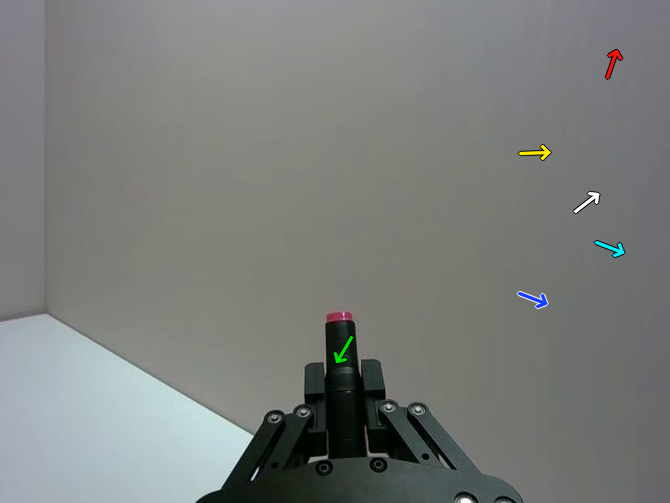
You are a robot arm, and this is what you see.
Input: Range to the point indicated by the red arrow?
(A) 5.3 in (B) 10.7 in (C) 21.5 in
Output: (B)
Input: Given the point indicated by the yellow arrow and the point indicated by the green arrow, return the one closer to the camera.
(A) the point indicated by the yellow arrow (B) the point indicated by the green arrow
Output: (B)
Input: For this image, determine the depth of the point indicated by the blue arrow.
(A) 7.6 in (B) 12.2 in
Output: (B)
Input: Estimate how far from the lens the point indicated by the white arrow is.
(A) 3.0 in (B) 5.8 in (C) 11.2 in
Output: (C)
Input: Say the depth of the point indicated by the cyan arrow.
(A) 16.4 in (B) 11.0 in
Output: (B)
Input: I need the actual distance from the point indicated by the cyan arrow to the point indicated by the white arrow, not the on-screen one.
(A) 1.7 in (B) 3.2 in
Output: (A)
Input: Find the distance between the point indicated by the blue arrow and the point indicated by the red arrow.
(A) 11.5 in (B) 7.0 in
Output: (B)
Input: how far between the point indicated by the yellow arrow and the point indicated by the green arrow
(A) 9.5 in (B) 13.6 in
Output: (A)
